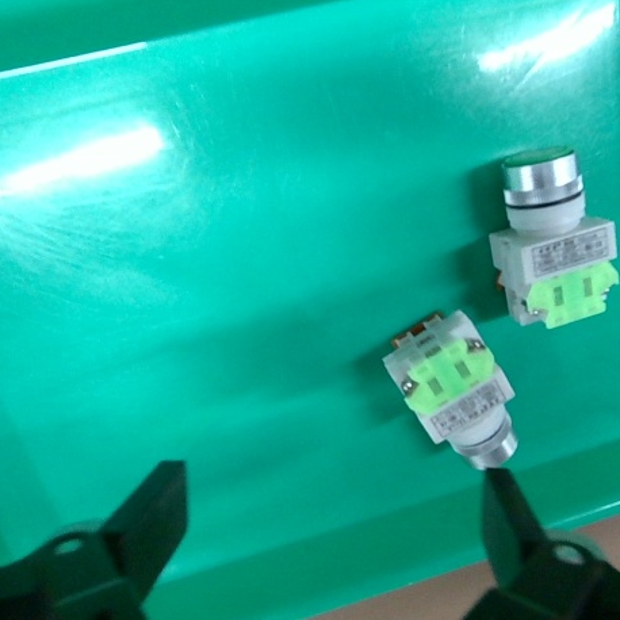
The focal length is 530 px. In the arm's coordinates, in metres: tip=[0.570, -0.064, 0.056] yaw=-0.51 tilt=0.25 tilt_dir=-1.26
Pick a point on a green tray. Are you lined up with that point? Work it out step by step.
Green tray: pixel (211, 180)
Where the gripper would land: (317, 412)
Gap right in the image ≈ -0.035 m
Gap up in the image ≈ 0.097 m
Image right, in the arm's axes = (cos(yaw), sin(yaw)) = (cos(-0.51), sin(-0.51)) = (0.873, -0.488)
Image up, in the arm's axes = (-sin(yaw), cos(yaw)) = (0.488, 0.873)
Move = gap right × image right + gap up × image up = -0.035 × (0.873, -0.488) + 0.097 × (0.488, 0.873) = (0.017, 0.102) m
New position = tip + move = (0.570, -0.064) + (0.017, 0.102) = (0.587, 0.038) m
Length of the move = √(0.017² + 0.102²) = 0.103 m
Lined up (within 0.02 m)? 0.103 ≥ 0.02, so no
